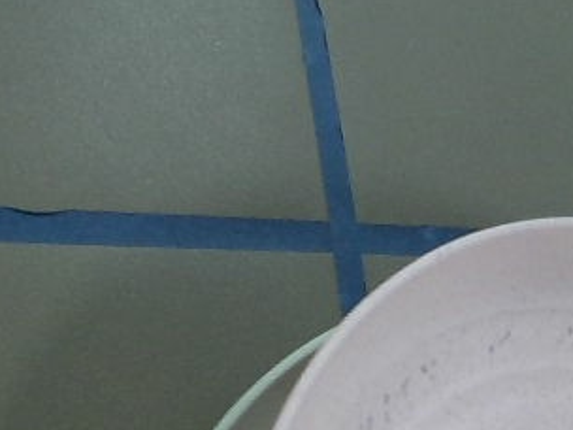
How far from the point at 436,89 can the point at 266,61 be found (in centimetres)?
6.3

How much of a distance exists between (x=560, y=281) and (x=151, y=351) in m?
0.104

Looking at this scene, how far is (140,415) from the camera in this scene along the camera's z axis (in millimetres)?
220

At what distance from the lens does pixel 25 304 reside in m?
0.215

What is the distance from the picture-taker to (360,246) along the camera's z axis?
10.60 inches

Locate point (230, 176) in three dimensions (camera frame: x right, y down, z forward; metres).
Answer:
(-0.016, -0.011, 0.256)

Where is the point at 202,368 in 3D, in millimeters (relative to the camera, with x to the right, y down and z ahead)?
(-22, 41, 233)

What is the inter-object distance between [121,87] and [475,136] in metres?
0.123

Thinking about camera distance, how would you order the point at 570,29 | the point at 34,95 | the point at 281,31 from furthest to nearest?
the point at 570,29, the point at 281,31, the point at 34,95

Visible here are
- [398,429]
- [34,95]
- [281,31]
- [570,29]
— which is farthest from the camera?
[570,29]

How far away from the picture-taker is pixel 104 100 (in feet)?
0.802

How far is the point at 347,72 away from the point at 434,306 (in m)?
0.102

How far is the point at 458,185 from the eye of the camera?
29.4 centimetres

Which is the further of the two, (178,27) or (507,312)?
(178,27)

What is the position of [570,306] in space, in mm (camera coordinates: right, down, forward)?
(71, 23, 234)

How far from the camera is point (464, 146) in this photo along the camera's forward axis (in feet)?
0.987

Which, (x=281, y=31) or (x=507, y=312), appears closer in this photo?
(x=507, y=312)

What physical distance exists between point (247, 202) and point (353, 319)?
2.72 inches

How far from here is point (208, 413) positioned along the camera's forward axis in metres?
0.229

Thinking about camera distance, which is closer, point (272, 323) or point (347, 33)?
point (272, 323)

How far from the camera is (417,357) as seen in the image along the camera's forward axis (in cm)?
21.5

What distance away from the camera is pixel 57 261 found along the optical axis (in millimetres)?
223

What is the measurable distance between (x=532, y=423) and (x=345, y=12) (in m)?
0.142
